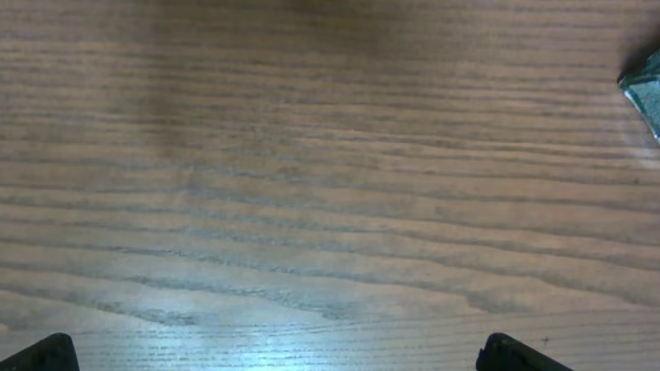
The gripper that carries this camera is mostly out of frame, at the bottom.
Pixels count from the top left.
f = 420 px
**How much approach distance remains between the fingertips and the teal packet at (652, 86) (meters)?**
Looks like 0.144 m.

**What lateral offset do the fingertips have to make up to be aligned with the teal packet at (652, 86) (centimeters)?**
Probably 19.1 cm to the right.

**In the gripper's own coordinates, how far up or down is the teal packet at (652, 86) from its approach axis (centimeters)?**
It's 3.6 cm up in the gripper's frame.

